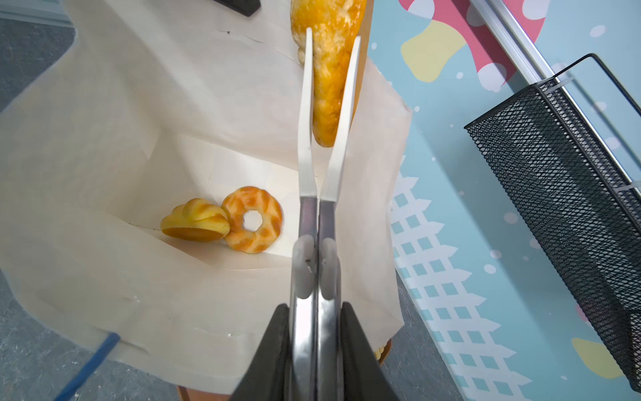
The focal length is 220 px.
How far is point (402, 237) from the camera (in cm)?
62.7
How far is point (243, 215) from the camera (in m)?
0.371
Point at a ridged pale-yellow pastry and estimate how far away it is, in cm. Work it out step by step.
Location: (197, 220)
Opposite edges: (193, 240), (198, 198)
Span in the image = sqrt((198 - 193)**2 + (240 - 198)**2) = 42 px
Physical span ~ 5.6 cm
Distance from the camera = focal length * physical span / span in the image = 220 * 5.6 / 42 = 29.3 cm
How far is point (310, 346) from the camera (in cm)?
7.2
